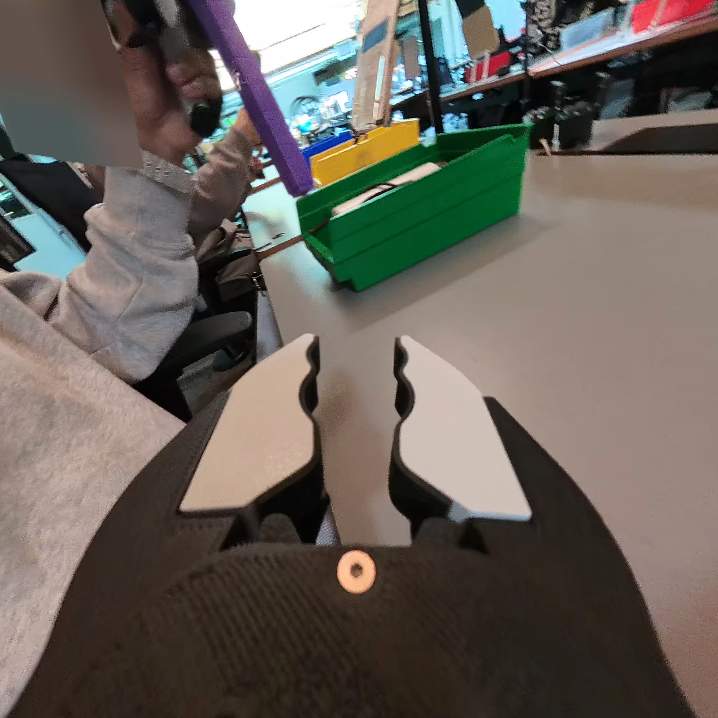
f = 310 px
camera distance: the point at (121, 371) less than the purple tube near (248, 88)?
no
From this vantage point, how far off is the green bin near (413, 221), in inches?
about 15.3 inches
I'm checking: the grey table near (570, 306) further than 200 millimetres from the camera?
yes
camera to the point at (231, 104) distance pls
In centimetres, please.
about 301.3 centimetres
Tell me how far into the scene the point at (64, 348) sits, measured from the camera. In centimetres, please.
about 29.0 centimetres
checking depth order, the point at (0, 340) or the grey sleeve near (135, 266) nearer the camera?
the point at (0, 340)
